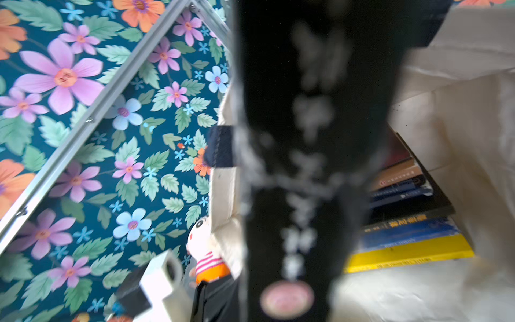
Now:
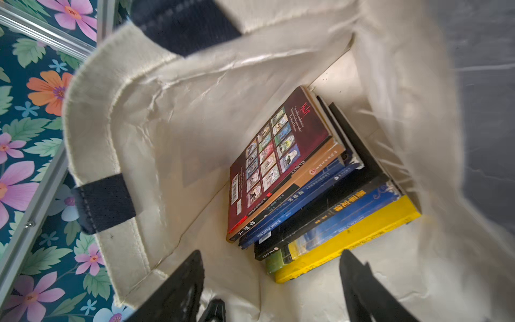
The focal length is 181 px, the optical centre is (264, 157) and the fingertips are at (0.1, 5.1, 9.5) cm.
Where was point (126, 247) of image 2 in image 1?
[224, 189]
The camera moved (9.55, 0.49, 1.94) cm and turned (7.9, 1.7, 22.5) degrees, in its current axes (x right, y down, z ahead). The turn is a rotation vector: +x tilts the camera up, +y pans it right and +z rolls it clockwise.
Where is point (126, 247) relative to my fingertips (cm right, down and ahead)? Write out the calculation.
Match in image 1: (224, 189)
Lens distortion: small
Without the rotation = (224, 189) rotated by (-7.9, -1.7, -22.5) degrees = (238, 230)
Shift in x = 238 − 126 = 112 px
Pixels from centre = 238 − 264 = -26 px
Depth = (focal length × move right − pixels from centre × move ahead) / shift = (181 × 9.55 − (-26) × 1.94) / 112 = (1728.55 − (-50.44)) / 112 = 1778.99 / 112 = 15.9 cm
Right of the camera ≈ -12.2 cm
Down from the camera ≈ 7.4 cm
From the fingertips = (right, down, depth) − fingertips = (-12.2, 7.4, 15.9) − (0.1, 5.1, 9.5) = (-12.3, 2.3, 6.4) cm
Would the fingertips close on that exact spot? no
